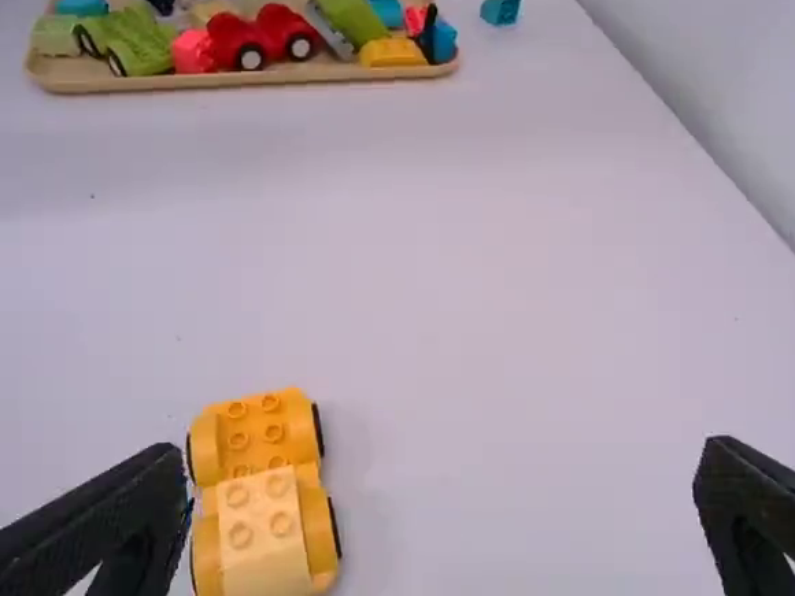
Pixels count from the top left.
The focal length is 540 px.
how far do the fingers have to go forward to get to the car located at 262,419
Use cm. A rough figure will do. 13
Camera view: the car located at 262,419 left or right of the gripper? left
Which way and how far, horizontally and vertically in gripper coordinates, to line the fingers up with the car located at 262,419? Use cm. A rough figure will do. left: 9; down: 11
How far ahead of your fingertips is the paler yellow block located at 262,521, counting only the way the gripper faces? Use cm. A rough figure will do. 8
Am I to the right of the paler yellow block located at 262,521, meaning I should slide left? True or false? True.
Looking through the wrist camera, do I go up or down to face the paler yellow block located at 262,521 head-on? down
